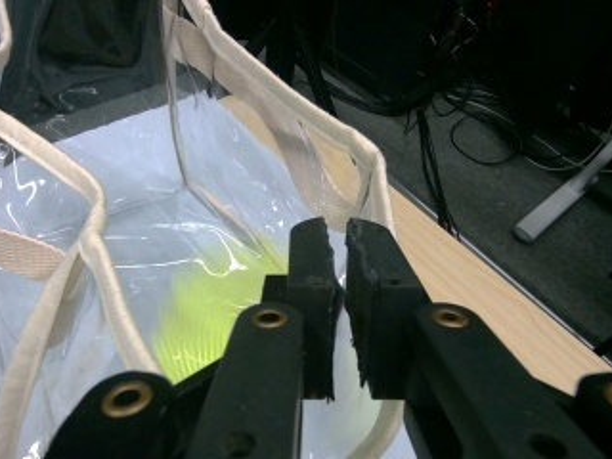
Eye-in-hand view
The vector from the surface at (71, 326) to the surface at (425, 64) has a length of 1.62 m.
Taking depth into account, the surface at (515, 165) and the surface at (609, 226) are 0.36 m apart.
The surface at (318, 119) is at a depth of 0.16 m.
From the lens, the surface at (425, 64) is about 1.55 m away.
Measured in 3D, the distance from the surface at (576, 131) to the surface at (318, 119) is 1.91 m.
